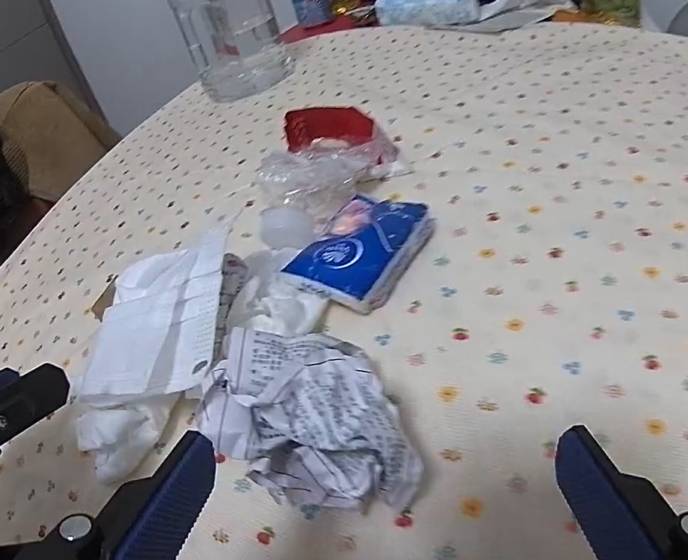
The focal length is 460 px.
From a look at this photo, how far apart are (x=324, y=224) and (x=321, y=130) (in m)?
0.069

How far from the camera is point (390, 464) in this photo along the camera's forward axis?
0.466ft

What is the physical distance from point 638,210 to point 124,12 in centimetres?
165.9

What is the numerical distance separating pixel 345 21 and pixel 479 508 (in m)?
0.786

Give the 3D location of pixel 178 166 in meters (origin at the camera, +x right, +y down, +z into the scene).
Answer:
(-0.168, -0.115, 0.437)

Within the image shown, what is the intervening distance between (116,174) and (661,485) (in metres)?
0.559

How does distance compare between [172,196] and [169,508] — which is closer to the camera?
[169,508]

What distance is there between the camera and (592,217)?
0.237m

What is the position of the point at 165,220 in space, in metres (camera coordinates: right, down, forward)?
(-0.147, -0.050, 0.361)

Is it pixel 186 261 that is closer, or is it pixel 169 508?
pixel 169 508

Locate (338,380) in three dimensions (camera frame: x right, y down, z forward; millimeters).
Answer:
(-2, 34, 155)

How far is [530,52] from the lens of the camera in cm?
43.4

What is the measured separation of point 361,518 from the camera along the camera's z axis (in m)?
0.159

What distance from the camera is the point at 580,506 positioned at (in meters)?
0.086

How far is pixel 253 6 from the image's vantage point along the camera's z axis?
0.475 metres

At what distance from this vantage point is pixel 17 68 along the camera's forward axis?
1.290m

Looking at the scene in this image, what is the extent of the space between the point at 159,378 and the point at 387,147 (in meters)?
0.207

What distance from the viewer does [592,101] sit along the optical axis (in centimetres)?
33.1

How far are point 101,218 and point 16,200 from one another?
14.25 inches

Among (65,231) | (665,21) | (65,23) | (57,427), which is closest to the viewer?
(57,427)

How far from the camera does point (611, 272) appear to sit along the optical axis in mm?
206

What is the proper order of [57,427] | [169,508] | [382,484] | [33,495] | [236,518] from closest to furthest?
[169,508] → [382,484] → [236,518] → [33,495] → [57,427]

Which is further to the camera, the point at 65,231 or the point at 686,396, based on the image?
the point at 65,231
